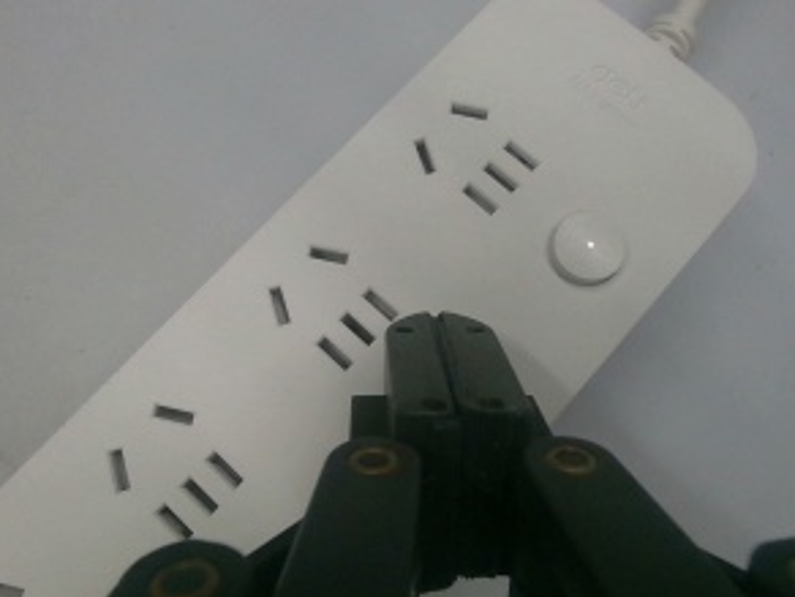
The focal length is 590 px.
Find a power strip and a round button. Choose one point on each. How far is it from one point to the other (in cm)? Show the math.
Power strip: pixel (243, 396), depth ≈ 11.1 cm
Round button: pixel (586, 246), depth ≈ 11.5 cm
Difference in the image plane ≈ 7.2 cm
Depth difference = 11.5 − 11.1 = 0.4 cm
Distance = √(difference in the image plane² + depth difference²) = √(7.2² + 0.4²) = 7.2 cm
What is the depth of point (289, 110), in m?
0.16
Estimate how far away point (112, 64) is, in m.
0.16
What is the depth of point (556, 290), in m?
0.12
